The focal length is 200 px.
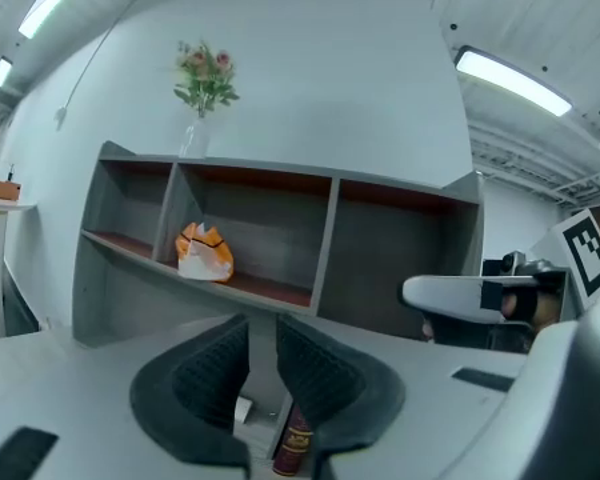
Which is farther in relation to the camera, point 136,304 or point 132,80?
point 132,80

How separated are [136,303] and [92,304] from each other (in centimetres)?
16.7

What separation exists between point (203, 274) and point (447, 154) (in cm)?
59.9

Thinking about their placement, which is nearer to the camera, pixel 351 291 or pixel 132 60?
pixel 351 291

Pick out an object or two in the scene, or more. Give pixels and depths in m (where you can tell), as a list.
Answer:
- dark red bottle (292, 446)
- pack (204, 251): 0.321 m

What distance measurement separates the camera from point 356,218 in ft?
1.421

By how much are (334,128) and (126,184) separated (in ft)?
2.125

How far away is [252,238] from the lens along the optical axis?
1.503ft

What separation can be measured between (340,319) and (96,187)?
2.400 ft

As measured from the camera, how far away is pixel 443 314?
0.473 feet

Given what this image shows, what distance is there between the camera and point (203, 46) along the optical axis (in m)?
0.291

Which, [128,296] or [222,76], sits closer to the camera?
[222,76]

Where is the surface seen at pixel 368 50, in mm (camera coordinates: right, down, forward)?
(230, -555, 443)

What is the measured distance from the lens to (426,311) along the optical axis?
0.154 meters

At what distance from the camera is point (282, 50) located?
469mm

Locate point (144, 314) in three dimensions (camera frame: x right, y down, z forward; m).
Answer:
(-0.448, 0.236, 0.483)

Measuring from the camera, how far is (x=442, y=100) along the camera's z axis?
0.424m

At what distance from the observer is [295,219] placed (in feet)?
1.474
